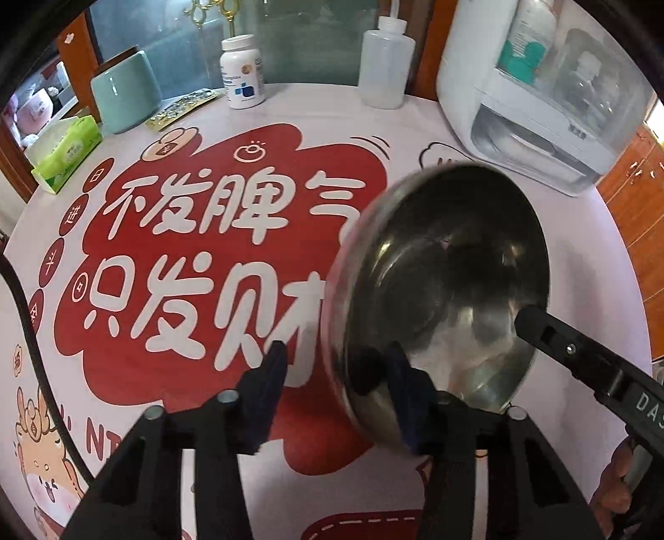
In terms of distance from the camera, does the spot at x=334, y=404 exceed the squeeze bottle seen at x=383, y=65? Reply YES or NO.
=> NO
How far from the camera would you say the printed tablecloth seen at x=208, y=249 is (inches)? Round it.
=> 7 inches
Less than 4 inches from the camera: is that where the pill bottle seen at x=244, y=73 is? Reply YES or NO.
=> NO
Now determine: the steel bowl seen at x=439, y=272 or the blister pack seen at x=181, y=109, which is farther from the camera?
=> the blister pack
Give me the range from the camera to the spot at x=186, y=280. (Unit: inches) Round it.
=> 6 inches
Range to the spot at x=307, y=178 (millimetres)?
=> 213 millimetres
